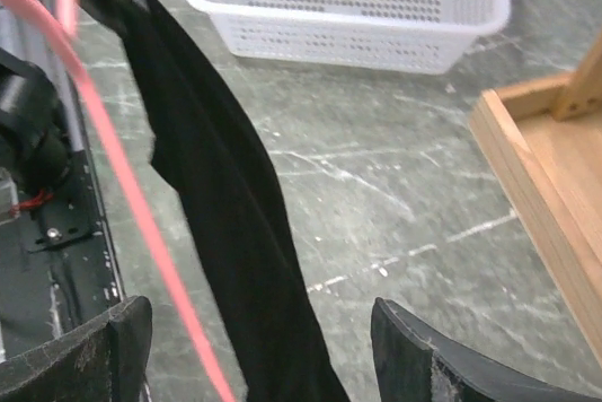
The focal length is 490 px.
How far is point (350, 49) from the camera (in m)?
0.565
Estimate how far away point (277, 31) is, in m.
0.544
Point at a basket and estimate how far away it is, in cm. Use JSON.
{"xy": [399, 24], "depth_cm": 49.9}
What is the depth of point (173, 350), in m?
0.473
